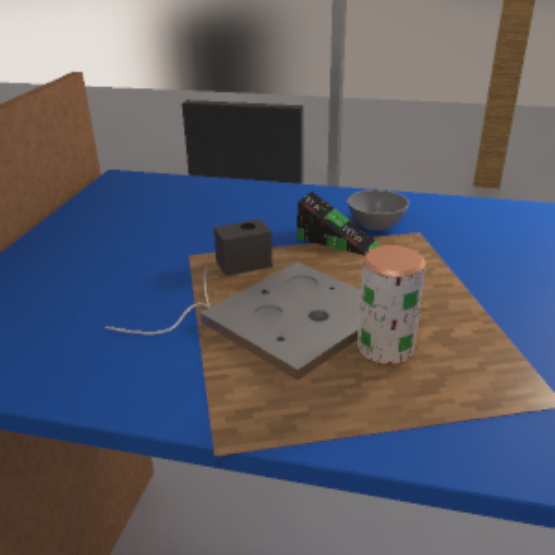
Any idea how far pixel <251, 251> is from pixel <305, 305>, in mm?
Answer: 137
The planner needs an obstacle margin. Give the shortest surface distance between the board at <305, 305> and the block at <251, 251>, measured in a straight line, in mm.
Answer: 35
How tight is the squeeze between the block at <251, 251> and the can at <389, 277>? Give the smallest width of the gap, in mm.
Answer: 210
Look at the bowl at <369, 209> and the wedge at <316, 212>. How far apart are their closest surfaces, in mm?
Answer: 18
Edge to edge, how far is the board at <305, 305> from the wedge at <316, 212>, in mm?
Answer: 89
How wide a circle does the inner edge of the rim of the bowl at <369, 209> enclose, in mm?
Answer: 92
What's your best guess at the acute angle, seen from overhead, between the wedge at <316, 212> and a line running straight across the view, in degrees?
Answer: 31
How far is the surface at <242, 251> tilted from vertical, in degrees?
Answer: 0
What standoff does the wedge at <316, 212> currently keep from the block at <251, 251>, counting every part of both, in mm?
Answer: 71
